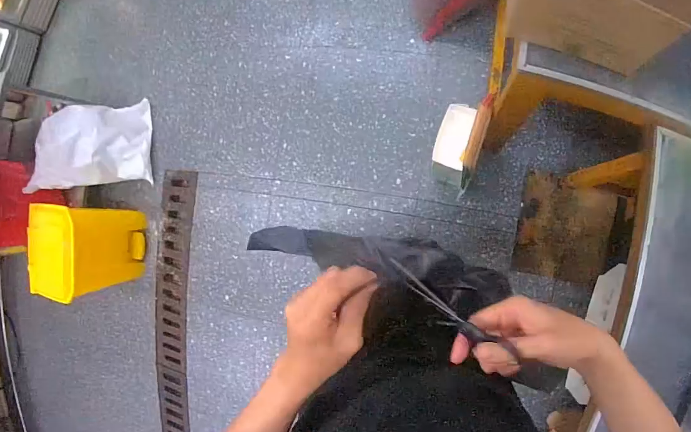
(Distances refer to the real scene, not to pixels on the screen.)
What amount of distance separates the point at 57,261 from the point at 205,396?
96.4 cm

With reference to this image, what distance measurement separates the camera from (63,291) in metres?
1.218

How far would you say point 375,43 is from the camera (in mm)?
1459

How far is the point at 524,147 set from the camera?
134.7 cm

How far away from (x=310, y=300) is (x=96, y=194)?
68.30 inches

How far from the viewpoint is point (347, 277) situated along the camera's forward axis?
0.332m

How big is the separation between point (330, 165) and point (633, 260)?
1.141 m

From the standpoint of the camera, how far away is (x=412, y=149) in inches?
56.38

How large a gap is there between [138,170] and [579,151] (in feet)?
6.314

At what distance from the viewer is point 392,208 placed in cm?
147.2

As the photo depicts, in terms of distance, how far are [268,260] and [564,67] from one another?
1347 mm

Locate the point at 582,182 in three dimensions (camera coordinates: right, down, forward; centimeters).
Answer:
(88.7, -14.9, 125.5)

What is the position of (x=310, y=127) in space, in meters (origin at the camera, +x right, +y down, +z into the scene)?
(-0.144, -0.361, 1.539)

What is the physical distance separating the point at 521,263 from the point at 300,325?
124.7 cm

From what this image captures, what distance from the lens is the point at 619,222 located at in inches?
47.02

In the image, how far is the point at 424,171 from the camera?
1.426 metres

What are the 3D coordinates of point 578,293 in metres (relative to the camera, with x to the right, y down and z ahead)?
(0.907, 0.285, 1.282)

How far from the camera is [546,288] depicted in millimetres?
1320
